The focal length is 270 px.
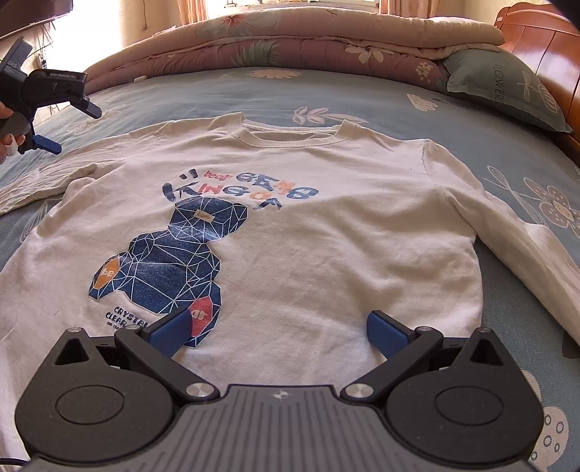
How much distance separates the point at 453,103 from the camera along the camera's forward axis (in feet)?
1.664

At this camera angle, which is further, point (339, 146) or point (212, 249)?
point (339, 146)

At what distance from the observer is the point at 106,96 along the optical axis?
26.90 inches

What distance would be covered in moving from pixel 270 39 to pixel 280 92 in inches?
16.62

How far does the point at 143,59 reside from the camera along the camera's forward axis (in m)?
0.811

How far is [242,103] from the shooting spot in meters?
0.433

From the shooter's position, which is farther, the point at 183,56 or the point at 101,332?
the point at 183,56

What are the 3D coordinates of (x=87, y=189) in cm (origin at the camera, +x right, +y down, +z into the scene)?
(-21.6, -6.7, 24.0)

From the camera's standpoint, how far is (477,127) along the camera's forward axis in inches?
15.50

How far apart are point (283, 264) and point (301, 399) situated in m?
0.123

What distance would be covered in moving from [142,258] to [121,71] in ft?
3.894

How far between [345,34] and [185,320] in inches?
35.14

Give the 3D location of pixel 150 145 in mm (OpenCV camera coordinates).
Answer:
(-183, -147, 328)

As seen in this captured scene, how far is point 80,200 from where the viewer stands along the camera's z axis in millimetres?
232

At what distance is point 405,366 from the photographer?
0.204 feet

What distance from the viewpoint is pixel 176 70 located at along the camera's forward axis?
78.8cm

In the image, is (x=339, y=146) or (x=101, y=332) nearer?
(x=101, y=332)

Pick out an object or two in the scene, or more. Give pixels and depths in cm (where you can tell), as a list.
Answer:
- white sweatshirt (326, 232): 18.7 cm
- folded pink quilt (290, 40): 67.1 cm
- wooden headboard (544, 44)
- pillow (508, 84)
- bear graphic (174, 261): 17.5 cm
